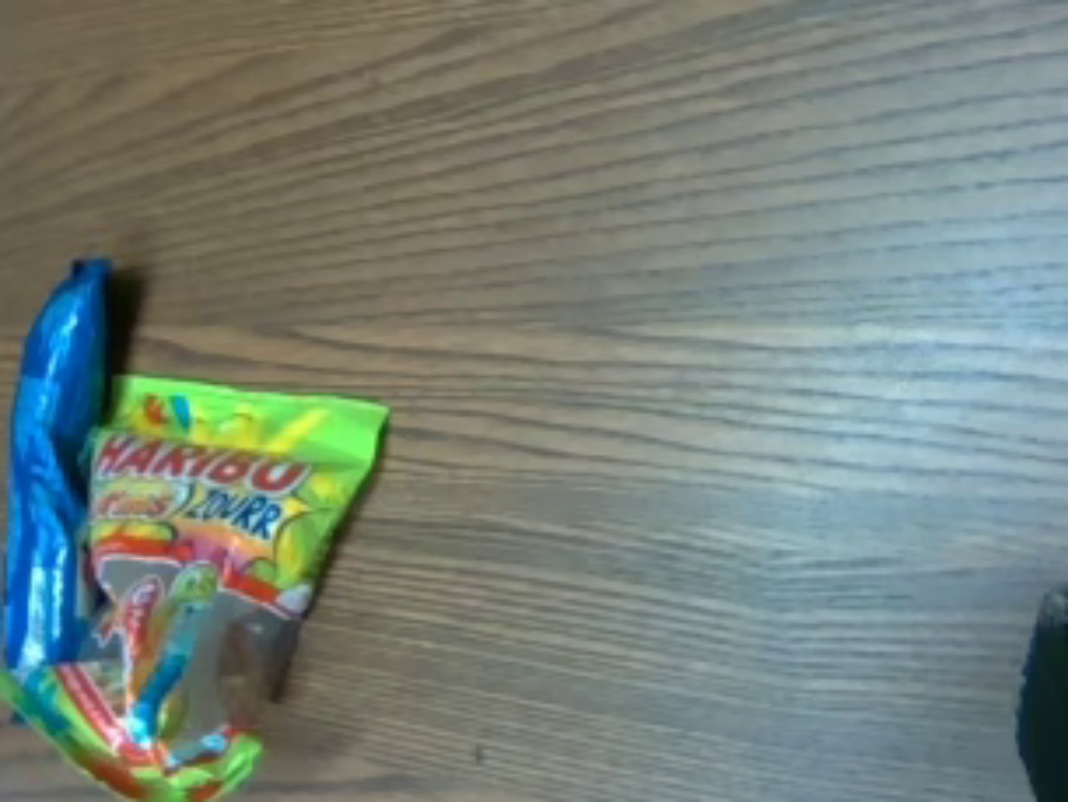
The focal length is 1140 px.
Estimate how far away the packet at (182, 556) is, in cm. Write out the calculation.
Physical size ~ 15.0 cm
Edges: (98, 778), (244, 395)
Size in the image = sqrt((244 - 98)**2 + (778 - 395)**2) = 410 px
Depth = focal length * physical size / size in the image = 1140 * 15.0 / 410 = 41.7 cm
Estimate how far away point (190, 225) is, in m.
0.50
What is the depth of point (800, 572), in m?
0.36
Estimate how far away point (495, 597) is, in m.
0.41
